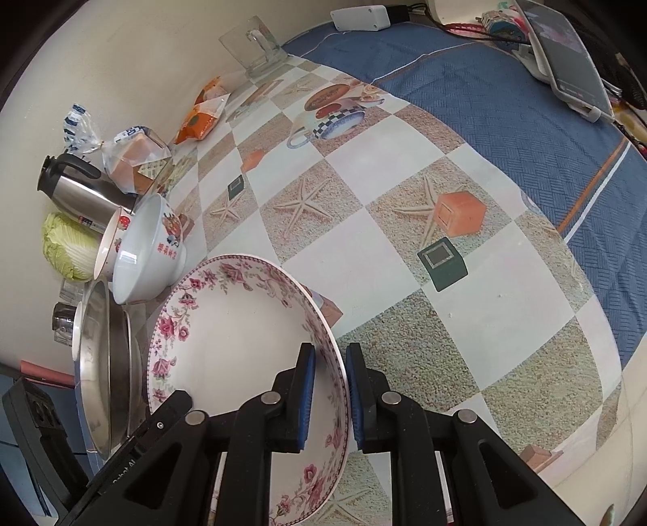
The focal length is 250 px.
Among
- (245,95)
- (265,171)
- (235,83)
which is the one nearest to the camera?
(265,171)

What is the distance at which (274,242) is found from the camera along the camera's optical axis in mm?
173

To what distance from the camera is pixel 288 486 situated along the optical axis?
0.108m

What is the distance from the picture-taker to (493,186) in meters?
0.115

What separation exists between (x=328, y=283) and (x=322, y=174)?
0.278ft

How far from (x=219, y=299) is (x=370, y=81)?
24.8 centimetres

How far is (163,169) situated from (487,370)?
54.9 cm

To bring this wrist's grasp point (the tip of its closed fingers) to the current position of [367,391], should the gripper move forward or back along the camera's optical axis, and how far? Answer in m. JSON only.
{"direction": "back", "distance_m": 0.046}

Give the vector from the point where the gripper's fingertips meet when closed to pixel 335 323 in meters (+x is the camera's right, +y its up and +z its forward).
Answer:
(0.003, 0.015, 0.009)

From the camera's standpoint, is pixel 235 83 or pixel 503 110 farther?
pixel 235 83

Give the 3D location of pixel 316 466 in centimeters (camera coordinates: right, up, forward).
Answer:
(-0.6, -9.3, 10.3)

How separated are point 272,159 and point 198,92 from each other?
428 mm

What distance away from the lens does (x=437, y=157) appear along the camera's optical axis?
13.6 centimetres

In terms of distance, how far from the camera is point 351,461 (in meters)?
0.111

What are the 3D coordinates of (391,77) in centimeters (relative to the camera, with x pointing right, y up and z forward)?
(6.3, 20.7, 17.6)

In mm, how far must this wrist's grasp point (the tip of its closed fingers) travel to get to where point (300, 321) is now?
25

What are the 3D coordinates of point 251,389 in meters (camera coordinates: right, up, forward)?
(-0.049, -0.067, 0.145)

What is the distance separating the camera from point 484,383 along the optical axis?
96mm

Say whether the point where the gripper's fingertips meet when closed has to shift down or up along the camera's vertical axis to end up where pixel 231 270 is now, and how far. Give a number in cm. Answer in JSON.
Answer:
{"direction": "up", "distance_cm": 4.7}

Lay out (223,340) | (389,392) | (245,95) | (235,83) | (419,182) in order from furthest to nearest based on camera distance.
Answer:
(235,83)
(245,95)
(223,340)
(419,182)
(389,392)

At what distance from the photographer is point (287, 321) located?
5.63 inches

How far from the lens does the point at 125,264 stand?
8.40 inches

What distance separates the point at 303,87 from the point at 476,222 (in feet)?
0.859

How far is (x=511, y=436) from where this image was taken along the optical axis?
0.080 m

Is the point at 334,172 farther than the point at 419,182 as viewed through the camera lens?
Yes

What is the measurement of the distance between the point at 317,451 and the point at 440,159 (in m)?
0.187

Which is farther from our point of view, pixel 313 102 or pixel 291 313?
pixel 313 102
